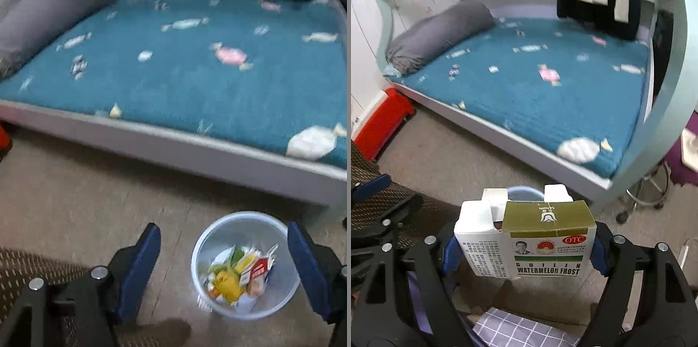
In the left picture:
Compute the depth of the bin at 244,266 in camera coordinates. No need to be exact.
26 inches.
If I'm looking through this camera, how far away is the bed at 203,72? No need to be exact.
21 inches from the camera.
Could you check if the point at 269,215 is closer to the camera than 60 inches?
yep
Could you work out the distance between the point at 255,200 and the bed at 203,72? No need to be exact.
They're about 19 inches apart.
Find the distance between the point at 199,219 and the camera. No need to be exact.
About 32 inches from the camera.
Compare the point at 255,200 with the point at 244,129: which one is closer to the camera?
The point at 244,129 is nearer.
